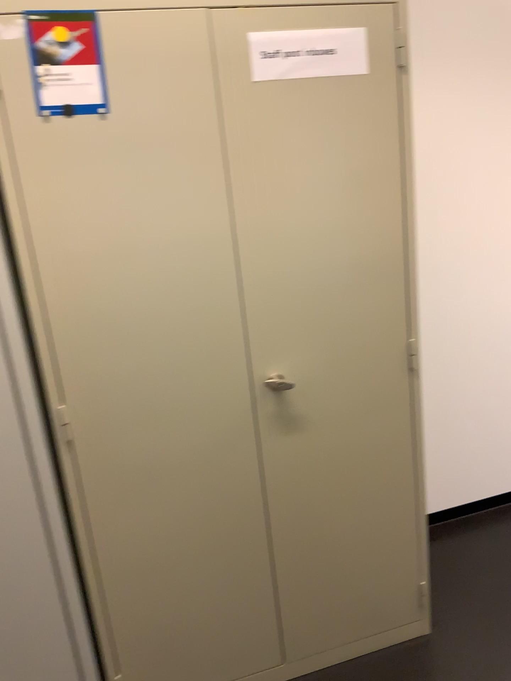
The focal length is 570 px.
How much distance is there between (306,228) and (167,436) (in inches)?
25.2

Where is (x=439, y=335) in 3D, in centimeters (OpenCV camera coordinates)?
(73, 1, 224)

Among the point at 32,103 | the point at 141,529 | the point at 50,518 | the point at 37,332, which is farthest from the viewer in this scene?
the point at 141,529

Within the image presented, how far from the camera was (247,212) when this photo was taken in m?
1.40

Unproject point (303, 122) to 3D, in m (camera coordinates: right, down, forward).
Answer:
(0.12, -0.52, 1.39)

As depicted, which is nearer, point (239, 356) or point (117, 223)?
point (117, 223)

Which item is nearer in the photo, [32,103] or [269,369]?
[32,103]

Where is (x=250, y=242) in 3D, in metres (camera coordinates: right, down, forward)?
(-0.01, -0.23, 1.42)

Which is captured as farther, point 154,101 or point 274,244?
point 274,244

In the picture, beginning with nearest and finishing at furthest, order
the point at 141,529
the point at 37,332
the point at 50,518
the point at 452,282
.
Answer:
1. the point at 37,332
2. the point at 50,518
3. the point at 141,529
4. the point at 452,282

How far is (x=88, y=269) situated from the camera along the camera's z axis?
1.32 metres

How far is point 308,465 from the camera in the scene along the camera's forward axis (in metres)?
1.60

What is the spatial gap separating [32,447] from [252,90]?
3.27 feet

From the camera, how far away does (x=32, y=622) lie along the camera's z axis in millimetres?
1458

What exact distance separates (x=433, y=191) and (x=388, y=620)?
1.50 metres

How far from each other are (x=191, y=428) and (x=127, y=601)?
1.69 ft

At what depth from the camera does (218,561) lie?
1587 millimetres

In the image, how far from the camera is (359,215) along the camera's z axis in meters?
1.49

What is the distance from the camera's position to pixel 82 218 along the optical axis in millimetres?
1296

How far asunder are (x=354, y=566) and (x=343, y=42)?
146 cm

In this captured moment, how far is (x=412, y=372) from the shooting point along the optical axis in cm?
163

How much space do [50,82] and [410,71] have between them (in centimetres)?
128

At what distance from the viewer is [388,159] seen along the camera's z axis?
147 cm
